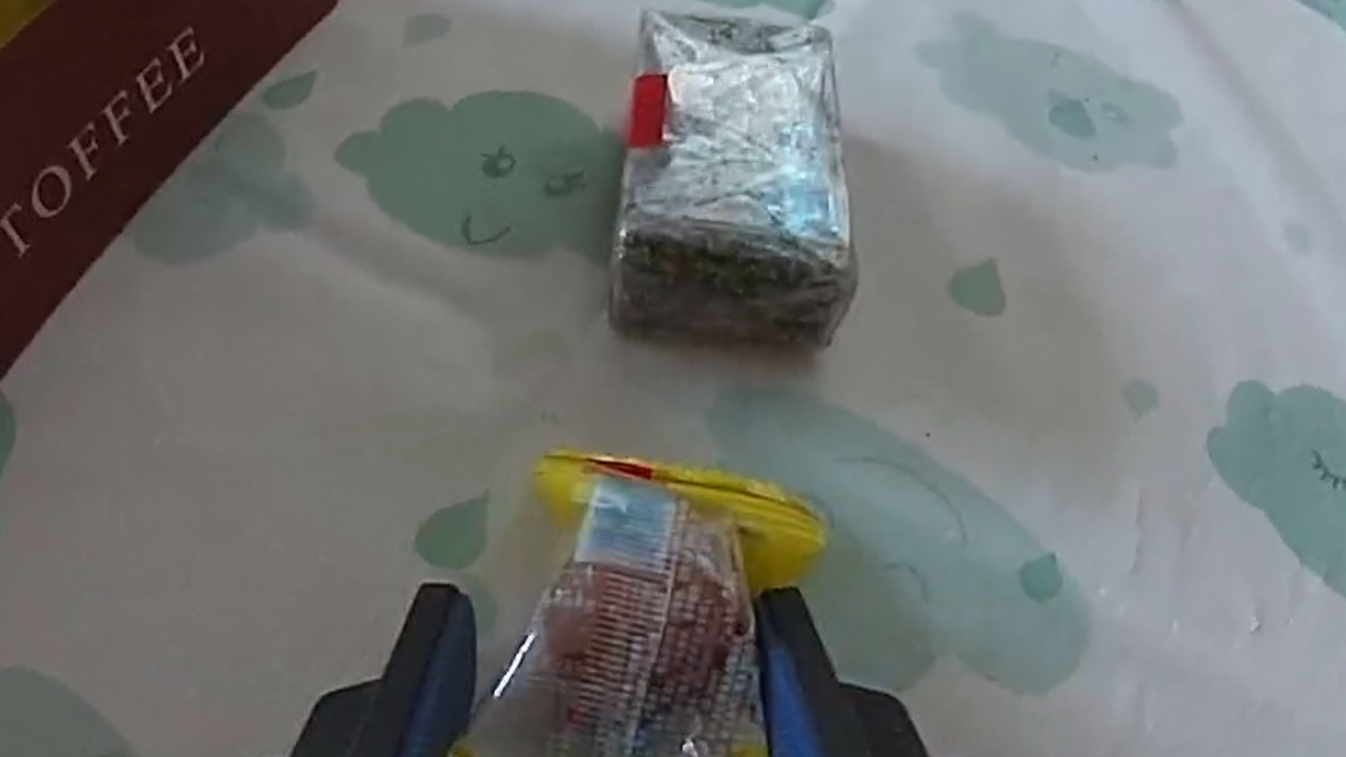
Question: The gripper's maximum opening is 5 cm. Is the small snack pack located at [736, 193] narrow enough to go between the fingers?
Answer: yes

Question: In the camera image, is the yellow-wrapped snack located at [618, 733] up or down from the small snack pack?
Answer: down

